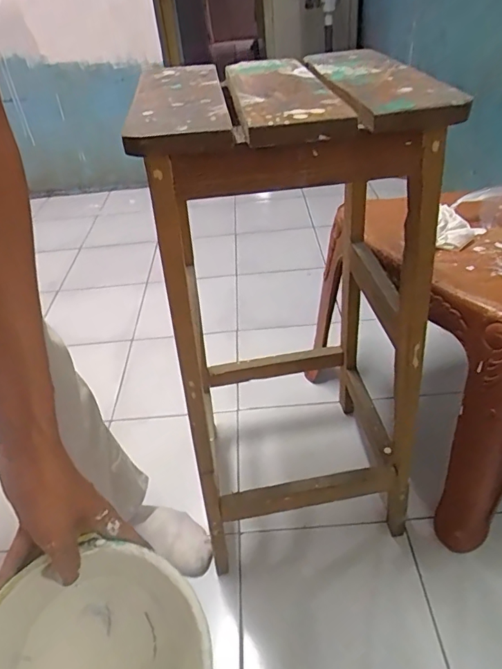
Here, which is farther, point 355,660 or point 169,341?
point 169,341

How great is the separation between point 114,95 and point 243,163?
1791mm

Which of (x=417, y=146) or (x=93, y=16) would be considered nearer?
(x=417, y=146)

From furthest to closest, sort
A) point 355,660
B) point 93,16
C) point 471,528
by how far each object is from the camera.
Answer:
point 93,16, point 471,528, point 355,660

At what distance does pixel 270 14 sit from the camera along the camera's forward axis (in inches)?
86.54

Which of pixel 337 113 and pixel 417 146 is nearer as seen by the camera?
pixel 337 113

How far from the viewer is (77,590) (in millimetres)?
474

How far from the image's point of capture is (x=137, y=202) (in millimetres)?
2042

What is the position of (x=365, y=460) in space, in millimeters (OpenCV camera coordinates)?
(240, 264, 981)

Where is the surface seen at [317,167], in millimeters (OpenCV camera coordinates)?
(62, -154, 432)

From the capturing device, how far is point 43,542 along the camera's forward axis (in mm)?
351

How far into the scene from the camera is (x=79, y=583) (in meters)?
0.477

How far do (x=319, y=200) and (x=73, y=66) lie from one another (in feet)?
3.654

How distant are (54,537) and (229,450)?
0.693 m

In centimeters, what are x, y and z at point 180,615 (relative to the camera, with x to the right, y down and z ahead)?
(-7.3, 29.1, 48.8)

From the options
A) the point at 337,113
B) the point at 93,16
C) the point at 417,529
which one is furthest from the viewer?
the point at 93,16

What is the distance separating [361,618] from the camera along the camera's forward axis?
2.379 ft

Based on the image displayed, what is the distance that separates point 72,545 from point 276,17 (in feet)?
8.207

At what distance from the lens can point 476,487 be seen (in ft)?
2.405

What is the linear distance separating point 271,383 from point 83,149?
4.970 feet

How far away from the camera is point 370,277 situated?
0.679 meters

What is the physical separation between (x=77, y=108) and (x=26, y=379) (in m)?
1.966

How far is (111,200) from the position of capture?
202.7 centimetres
